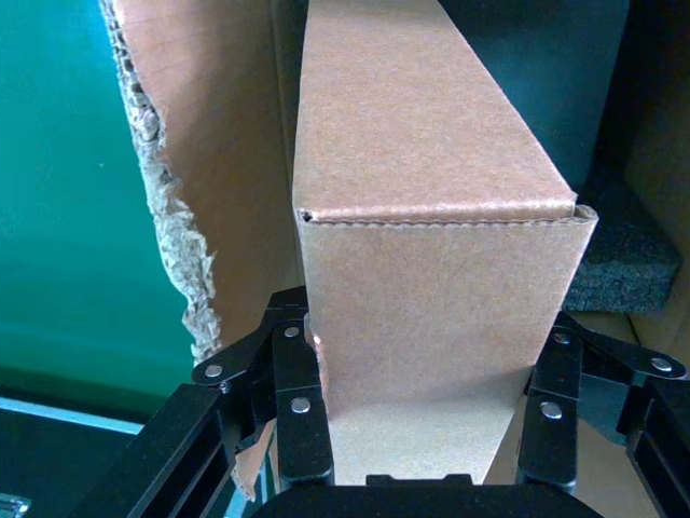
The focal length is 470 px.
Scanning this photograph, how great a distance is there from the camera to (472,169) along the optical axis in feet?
0.308

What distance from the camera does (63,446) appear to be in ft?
4.265

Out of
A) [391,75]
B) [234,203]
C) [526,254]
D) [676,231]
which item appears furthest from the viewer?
[676,231]

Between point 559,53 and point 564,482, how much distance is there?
1.109 ft

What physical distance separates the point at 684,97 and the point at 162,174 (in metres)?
0.333

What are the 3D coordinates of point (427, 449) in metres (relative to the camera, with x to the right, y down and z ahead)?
(0.025, 0.059, 0.142)

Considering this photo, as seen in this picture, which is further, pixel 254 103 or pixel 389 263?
pixel 254 103

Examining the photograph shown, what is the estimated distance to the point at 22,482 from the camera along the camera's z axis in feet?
3.957

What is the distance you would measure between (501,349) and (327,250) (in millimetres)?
51

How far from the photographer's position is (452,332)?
10.7 cm

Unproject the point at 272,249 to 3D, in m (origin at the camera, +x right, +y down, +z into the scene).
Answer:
(-0.043, -0.005, 0.280)

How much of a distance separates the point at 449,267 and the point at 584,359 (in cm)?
5.7

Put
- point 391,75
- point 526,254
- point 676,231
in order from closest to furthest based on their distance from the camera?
point 526,254, point 391,75, point 676,231

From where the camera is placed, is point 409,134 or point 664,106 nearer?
point 409,134

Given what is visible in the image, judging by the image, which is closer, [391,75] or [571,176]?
[391,75]

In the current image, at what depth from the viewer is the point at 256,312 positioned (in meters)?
0.258

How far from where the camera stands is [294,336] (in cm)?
12.5

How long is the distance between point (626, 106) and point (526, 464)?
39.3cm

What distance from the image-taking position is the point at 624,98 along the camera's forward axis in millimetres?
383

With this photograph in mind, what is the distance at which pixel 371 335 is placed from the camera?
0.353 ft

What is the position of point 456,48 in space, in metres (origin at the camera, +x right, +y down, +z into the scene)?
(0.036, -0.068, 0.151)

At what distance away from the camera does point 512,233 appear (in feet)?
0.289

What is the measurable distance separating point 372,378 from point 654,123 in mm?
343
